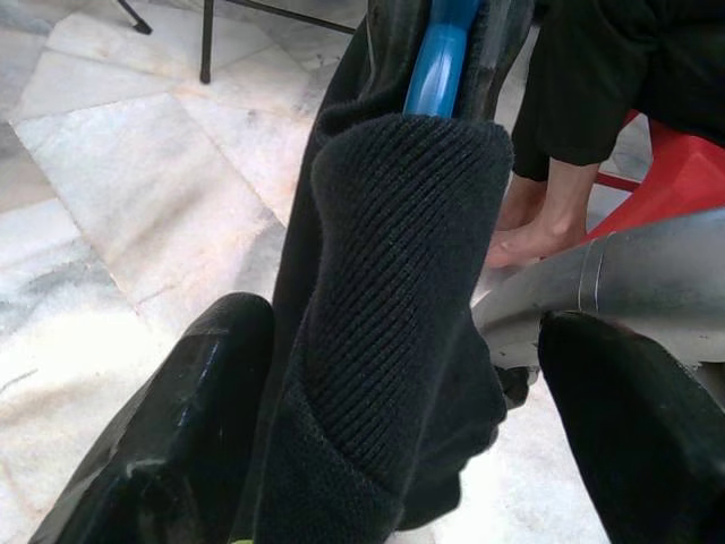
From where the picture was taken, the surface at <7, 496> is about 0.650 metres away.
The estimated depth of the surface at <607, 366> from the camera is 0.077 metres.
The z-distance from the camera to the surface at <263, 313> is 0.092 metres.
